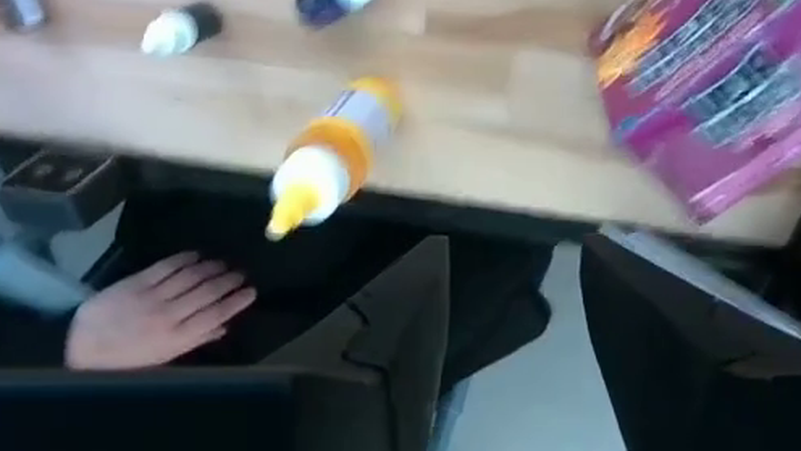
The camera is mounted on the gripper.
Right now, the pink box seen at (756,68) is 8.2 cm from the gripper tips.
